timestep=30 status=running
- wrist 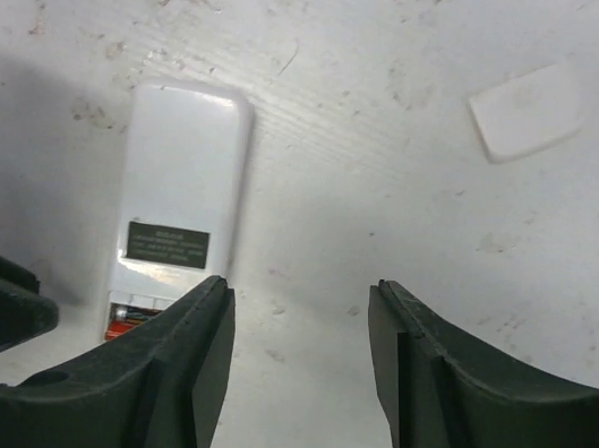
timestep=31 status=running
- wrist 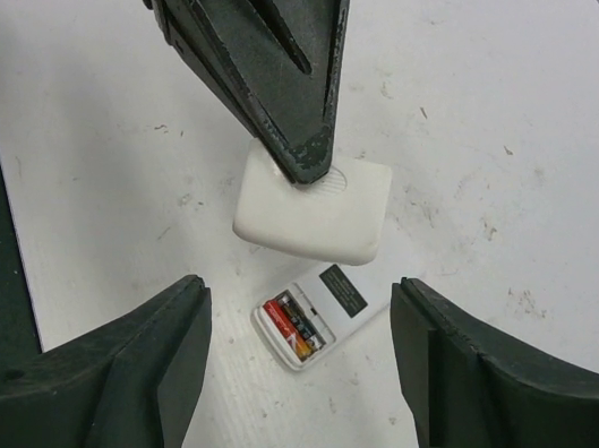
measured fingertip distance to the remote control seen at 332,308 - 189 mm
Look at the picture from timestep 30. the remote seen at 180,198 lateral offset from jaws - left 55 mm
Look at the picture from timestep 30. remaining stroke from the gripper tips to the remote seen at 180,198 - 69 mm
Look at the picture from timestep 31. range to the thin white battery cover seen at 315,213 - 159 mm
